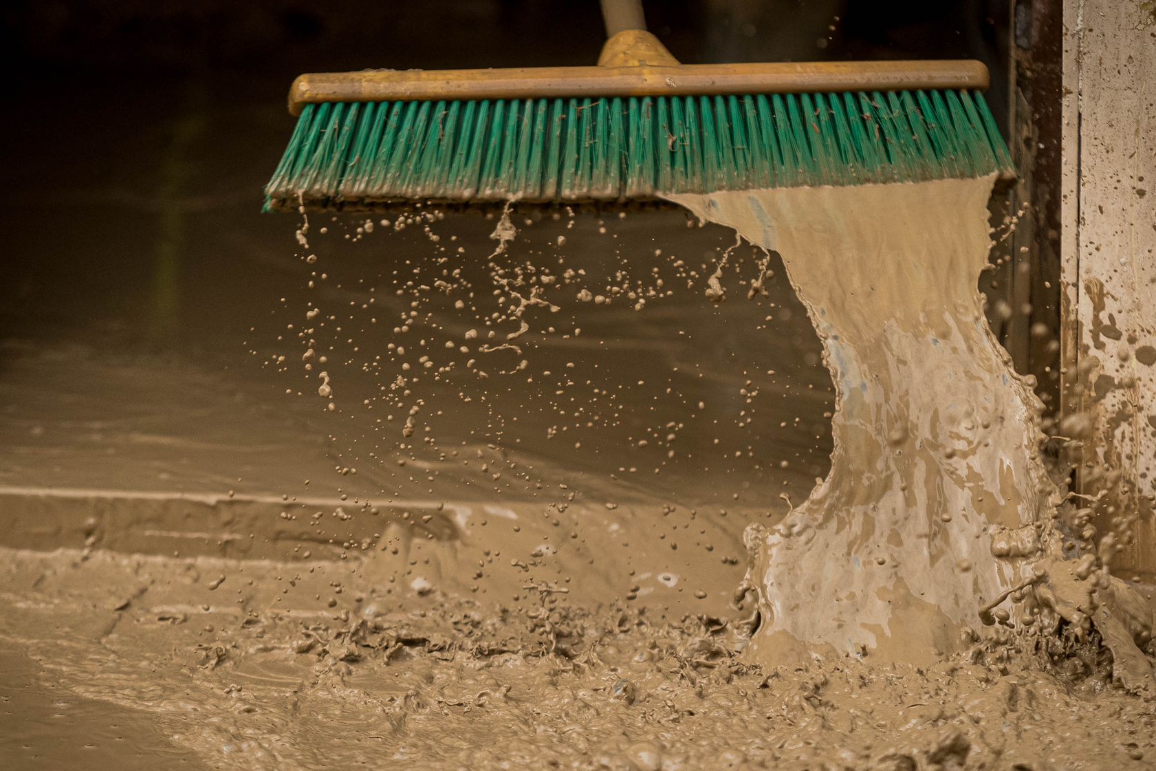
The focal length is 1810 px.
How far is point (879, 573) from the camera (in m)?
1.240
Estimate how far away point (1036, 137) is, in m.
1.339
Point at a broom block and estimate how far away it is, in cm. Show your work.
Location: (633, 82)
Edges: (289, 93), (988, 76)
Apparent size = √((988 − 289)² + (93 − 76)²) = 699 px
Physical size ≈ 50.0 cm
Depth = focal length × physical size / apparent size = 1810 × 50.0 / 699 = 129.5 cm
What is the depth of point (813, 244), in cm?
128.8
